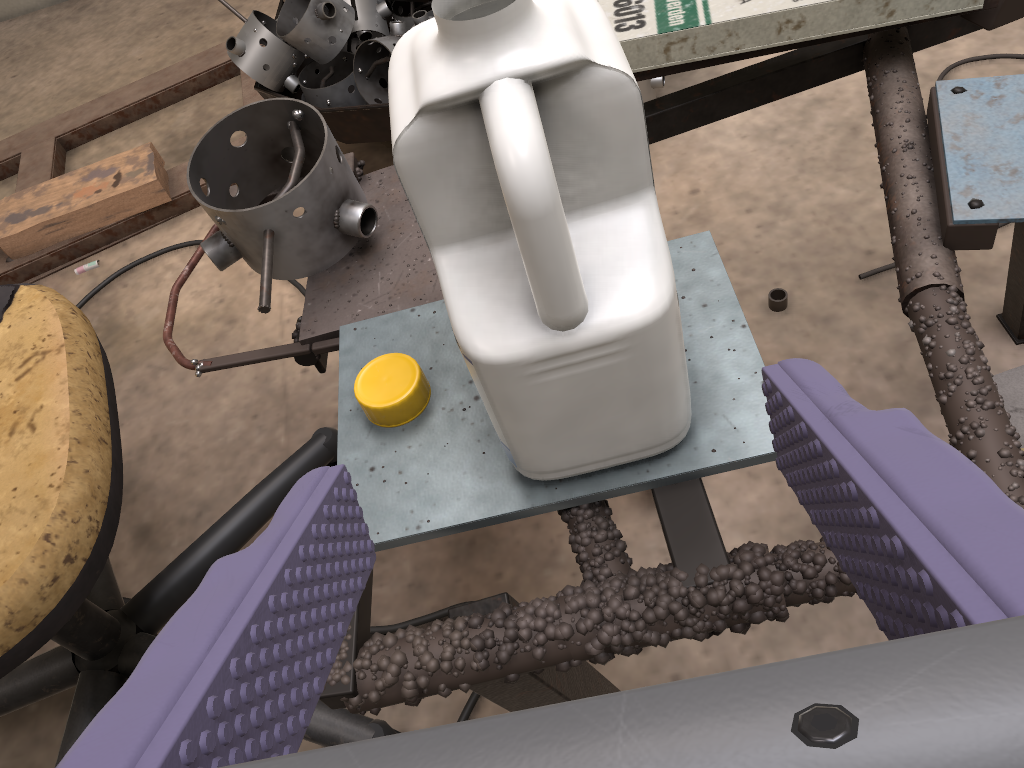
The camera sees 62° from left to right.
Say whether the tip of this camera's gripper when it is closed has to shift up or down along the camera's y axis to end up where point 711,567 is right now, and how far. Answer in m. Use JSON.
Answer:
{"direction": "down", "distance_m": 0.082}

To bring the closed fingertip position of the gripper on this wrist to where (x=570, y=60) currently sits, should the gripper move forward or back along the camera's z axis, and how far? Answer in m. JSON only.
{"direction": "forward", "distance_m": 0.178}

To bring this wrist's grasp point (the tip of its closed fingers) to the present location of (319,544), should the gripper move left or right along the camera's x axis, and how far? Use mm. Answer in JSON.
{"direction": "left", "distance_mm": 47}

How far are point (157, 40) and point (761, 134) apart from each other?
1697mm

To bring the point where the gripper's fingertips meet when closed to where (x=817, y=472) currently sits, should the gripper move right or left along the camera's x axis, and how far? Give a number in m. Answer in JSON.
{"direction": "right", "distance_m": 0.041}

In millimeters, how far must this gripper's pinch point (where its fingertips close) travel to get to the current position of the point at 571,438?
288

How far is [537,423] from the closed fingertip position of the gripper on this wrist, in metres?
0.274

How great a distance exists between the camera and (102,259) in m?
1.744

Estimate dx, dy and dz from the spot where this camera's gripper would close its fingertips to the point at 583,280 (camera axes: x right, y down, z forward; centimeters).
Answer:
(2.5, -6.8, 23.5)

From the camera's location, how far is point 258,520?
1113 mm

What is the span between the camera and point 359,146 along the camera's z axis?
177.5 cm

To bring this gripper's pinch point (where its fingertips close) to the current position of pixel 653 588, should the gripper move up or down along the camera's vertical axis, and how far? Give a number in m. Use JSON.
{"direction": "down", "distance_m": 0.093}

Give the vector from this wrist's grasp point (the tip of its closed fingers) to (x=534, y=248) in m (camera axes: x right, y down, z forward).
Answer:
(-0.001, -0.076, 0.186)

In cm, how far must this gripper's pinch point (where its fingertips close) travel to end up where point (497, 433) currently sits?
30.7

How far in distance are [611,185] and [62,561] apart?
1.687ft

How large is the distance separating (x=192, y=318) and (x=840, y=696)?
5.313 ft

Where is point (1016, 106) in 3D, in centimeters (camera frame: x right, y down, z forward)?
(35.1, -19.3, 59.6)

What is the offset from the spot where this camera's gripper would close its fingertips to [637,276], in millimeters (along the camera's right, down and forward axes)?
(51, -70, 231)

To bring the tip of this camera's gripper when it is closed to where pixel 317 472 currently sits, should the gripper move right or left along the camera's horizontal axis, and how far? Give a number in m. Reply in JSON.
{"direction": "left", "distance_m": 0.052}

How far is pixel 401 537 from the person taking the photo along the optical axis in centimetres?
51.1
